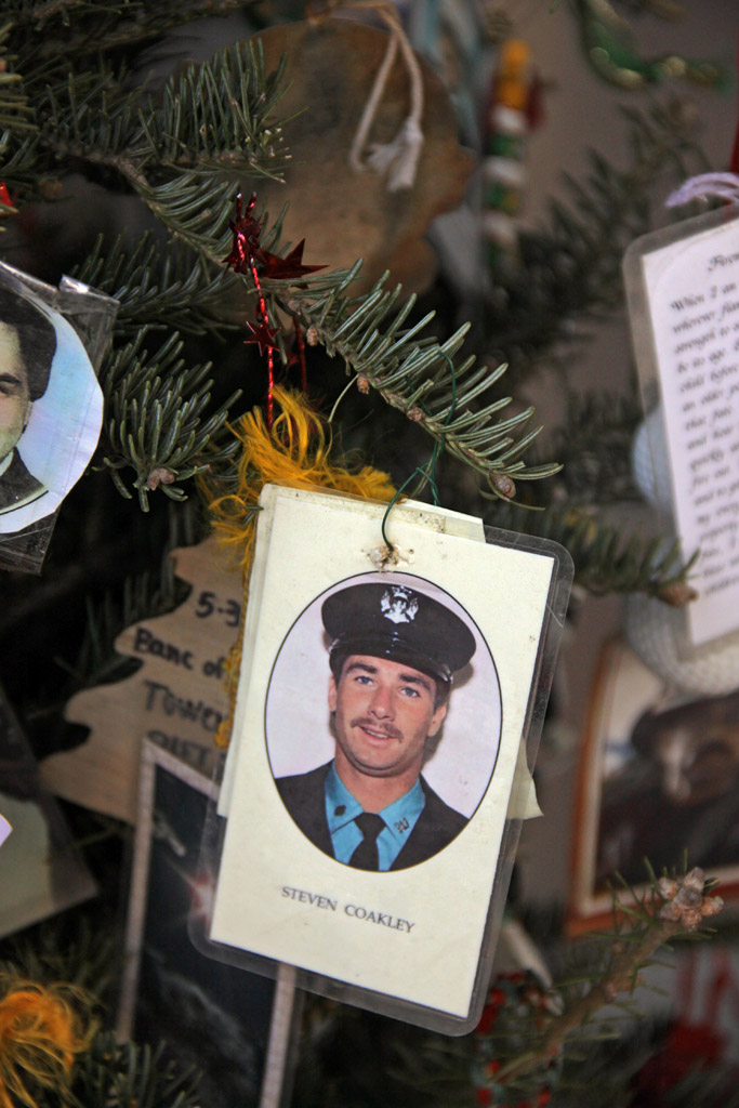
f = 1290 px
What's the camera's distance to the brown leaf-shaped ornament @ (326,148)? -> 325 mm.
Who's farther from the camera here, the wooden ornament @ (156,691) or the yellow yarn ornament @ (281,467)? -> The wooden ornament.
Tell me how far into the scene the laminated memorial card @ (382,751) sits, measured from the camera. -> 276 mm.
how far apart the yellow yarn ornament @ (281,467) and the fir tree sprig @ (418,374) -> 35 mm.
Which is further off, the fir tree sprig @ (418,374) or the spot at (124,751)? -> The spot at (124,751).
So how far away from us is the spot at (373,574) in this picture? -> 272 mm.
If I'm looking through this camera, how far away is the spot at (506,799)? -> 273 mm.
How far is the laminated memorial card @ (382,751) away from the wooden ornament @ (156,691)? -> 93 mm.
